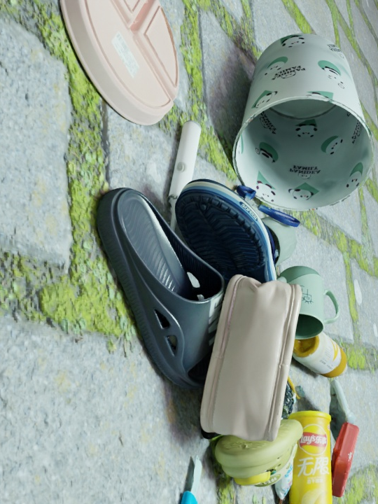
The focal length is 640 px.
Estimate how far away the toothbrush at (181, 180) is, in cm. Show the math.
Opposite edges: (194, 120), (171, 227)
Real size across the line of sight: about 14.4 cm
Apparent size = sqrt((194 - 171)^2 + (227 - 120)^2) = 109 px
Depth = focal length * real size / apparent size = 640 * 14.4 / 109 = 84.6 cm
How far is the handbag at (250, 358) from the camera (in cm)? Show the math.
Opposite edges: (268, 281), (242, 439)
Real size across the line of sight: about 20.9 cm
Apparent size = sqrt((268 - 242)^2 + (439 - 281)^2) = 160 px
Depth = focal length * real size / apparent size = 640 * 20.9 / 160 = 83.6 cm
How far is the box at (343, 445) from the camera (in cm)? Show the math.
Opposite edges: (338, 381), (340, 497)
Real size across the line of sight: about 20.5 cm
Apparent size = sqrt((340 - 338)^2 + (497 - 381)^2) = 116 px
Depth = focal length * real size / apparent size = 640 * 20.5 / 116 = 113.1 cm
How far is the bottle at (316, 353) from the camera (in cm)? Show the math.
Opposite edges: (292, 355), (346, 355)
Real size across the line of sight: about 10.0 cm
Apparent size = 346 - 292 = 54 px
Depth = focal length * real size / apparent size = 640 * 10.0 / 54 = 118.5 cm
